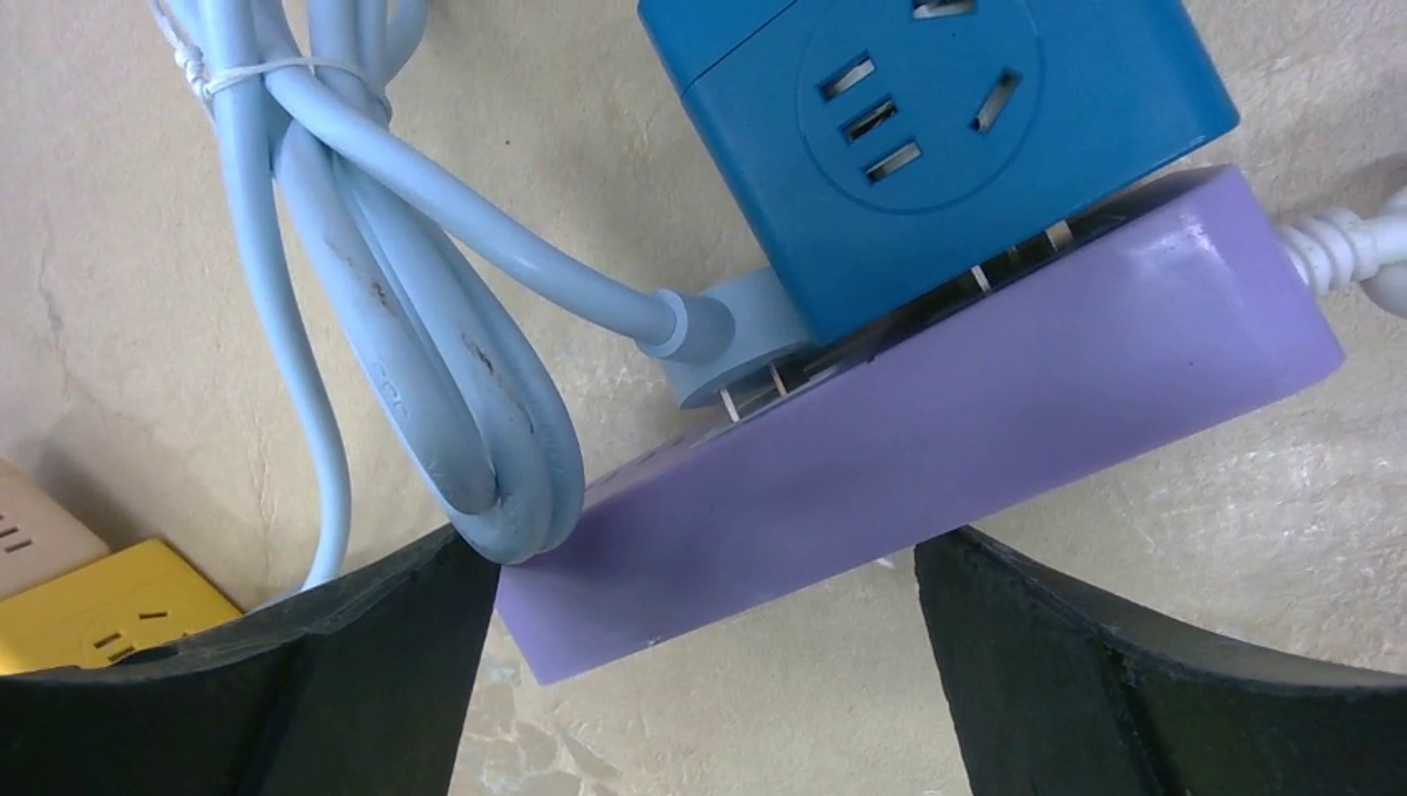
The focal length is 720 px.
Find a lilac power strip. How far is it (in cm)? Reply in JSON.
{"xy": [1160, 332], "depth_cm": 10.0}
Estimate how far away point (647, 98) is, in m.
0.165
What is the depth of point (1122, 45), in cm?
9.1
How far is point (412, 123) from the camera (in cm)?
18.6
